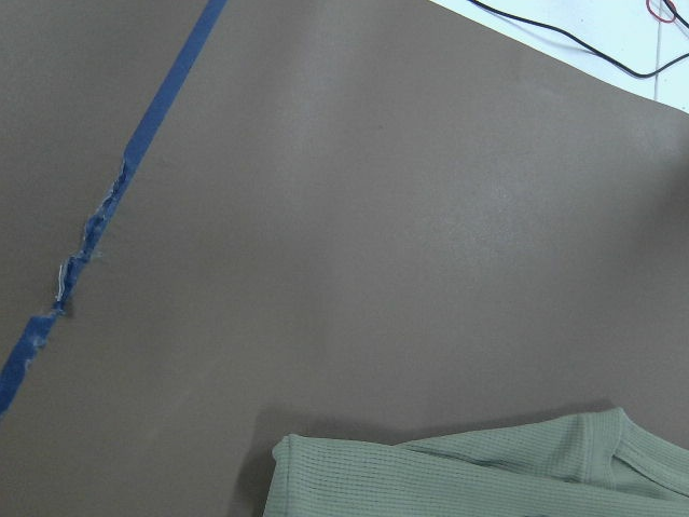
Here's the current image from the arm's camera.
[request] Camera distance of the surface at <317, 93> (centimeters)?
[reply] About 31 centimeters from the camera.
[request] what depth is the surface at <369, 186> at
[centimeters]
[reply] The surface at <369, 186> sits about 30 centimeters away.
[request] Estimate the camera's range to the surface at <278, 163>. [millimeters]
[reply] Its depth is about 286 millimeters.
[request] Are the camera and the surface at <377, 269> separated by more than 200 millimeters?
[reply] yep
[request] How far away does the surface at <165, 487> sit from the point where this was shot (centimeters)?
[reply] It's roughly 22 centimeters from the lens.
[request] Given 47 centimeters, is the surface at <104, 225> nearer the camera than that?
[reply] yep
